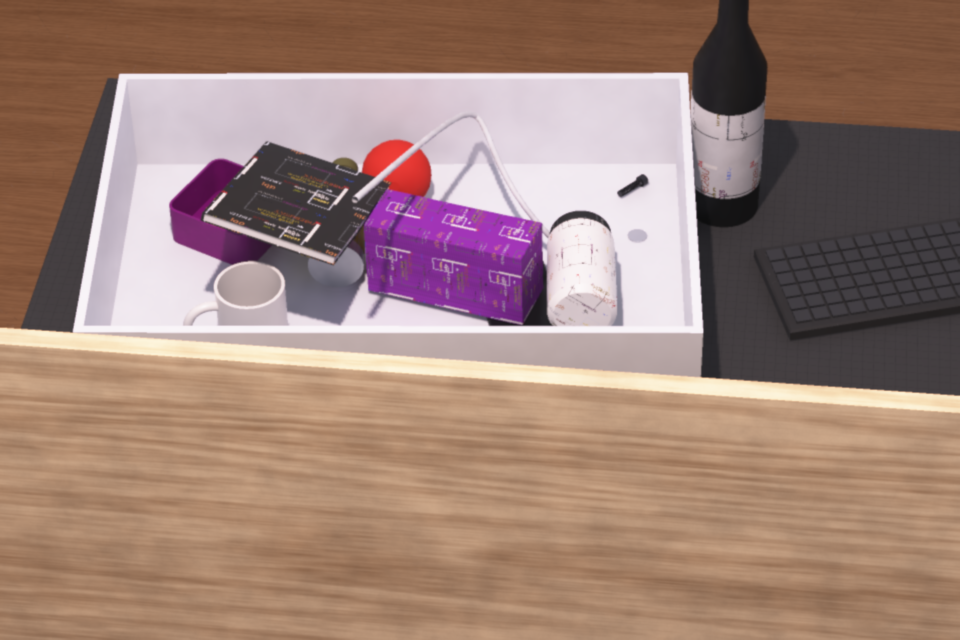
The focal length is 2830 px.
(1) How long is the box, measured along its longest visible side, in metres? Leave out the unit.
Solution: 0.18
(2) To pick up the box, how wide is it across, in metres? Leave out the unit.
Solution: 0.11
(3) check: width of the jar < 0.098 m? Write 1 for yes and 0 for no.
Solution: 1
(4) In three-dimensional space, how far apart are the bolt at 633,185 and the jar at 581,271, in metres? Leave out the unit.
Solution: 0.25
